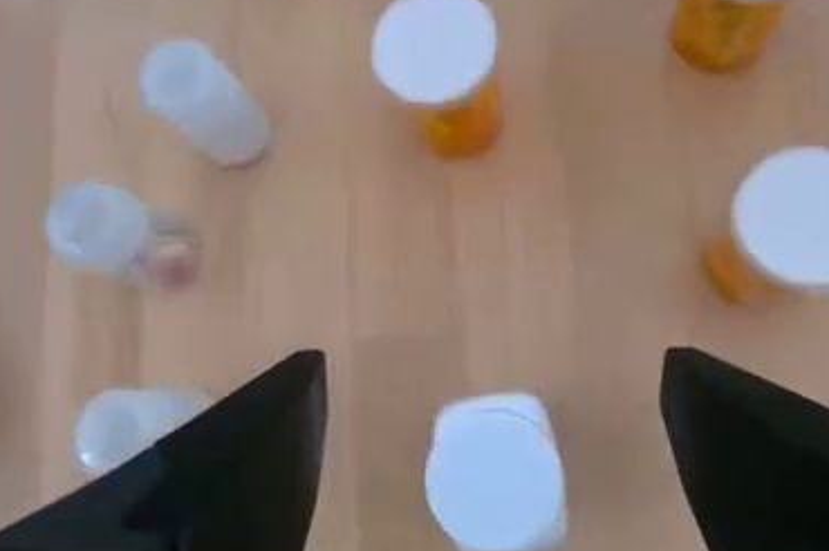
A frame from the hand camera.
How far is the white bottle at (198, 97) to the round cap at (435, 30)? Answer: 9.2 centimeters.
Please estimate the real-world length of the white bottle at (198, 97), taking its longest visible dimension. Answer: 6.3 centimeters.
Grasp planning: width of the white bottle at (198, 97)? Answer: 3.0 centimeters.
